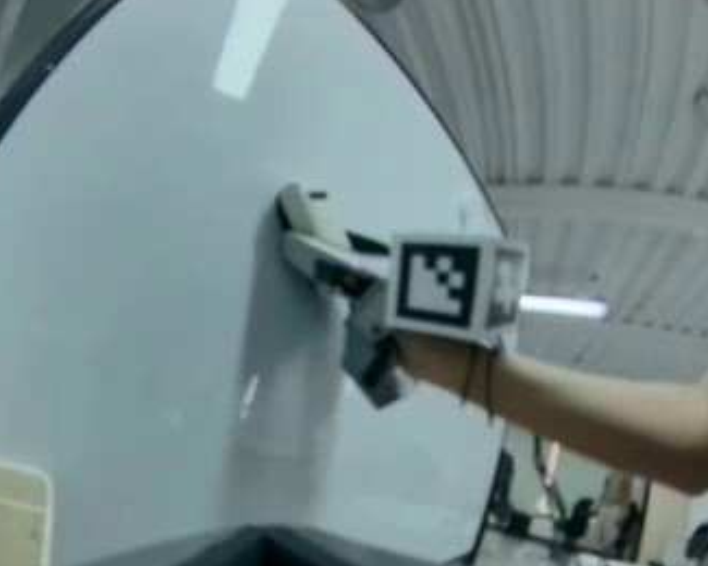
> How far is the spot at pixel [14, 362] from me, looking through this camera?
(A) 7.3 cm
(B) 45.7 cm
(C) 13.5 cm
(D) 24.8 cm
(C) 13.5 cm
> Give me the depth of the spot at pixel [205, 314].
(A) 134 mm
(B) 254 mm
(B) 254 mm
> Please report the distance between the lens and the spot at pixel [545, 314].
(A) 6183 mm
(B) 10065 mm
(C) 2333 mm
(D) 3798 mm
(D) 3798 mm
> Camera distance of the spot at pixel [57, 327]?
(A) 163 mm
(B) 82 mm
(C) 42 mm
(A) 163 mm
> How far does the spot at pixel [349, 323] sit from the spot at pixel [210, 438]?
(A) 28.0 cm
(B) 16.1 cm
(B) 16.1 cm
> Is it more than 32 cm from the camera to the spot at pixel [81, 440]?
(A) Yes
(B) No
(B) No
